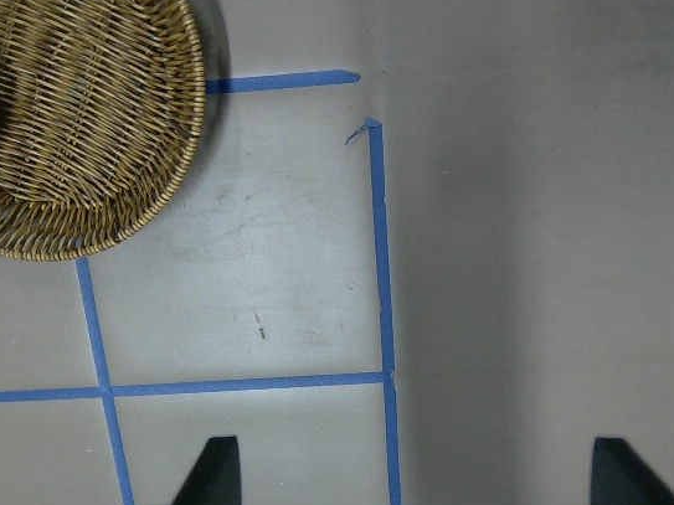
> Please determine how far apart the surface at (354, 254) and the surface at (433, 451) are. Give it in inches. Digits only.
7.2
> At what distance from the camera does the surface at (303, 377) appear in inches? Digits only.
18.5
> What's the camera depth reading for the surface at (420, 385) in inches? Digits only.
18.3
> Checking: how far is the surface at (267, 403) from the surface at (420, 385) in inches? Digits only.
5.0
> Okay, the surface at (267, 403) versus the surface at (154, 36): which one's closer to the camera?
surface at (154, 36)
